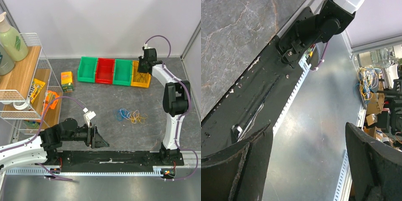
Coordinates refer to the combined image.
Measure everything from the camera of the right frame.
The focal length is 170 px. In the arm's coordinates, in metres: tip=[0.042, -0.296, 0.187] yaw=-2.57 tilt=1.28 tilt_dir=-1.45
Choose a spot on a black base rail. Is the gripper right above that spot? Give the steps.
Black base rail: at (256, 106)
Spot straight below the gripper: (208, 131)
Offset right in the image ≈ 0.079 m
Offset up in the image ≈ 0.048 m
Image right, in the arm's axes = (cos(yaw), sin(yaw)) = (cos(-2.57), sin(-2.57)) = (-0.841, -0.541)
Image up, in the arm's axes = (-sin(yaw), cos(yaw)) = (0.541, -0.841)
Move = offset right × image right + offset up × image up = 0.079 × (-0.841, -0.541) + 0.048 × (0.541, -0.841) = (-0.040, -0.083) m
Target = tip + move = (0.042, -0.296) + (-0.040, -0.083) = (0.002, -0.379) m
Distance to move = √((-0.040)² + (-0.083)²) = 0.092 m
Lined up (within 0.02 m)? 0.092 ≥ 0.02, so no
